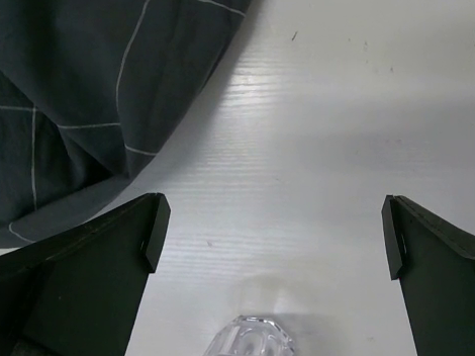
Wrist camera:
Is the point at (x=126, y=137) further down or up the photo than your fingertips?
The point at (x=126, y=137) is further up in the photo.

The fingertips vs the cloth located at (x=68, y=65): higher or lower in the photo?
The fingertips are lower in the photo.

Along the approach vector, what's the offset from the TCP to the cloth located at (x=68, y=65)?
I'd say 100 mm.

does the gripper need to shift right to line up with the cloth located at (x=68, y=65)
no

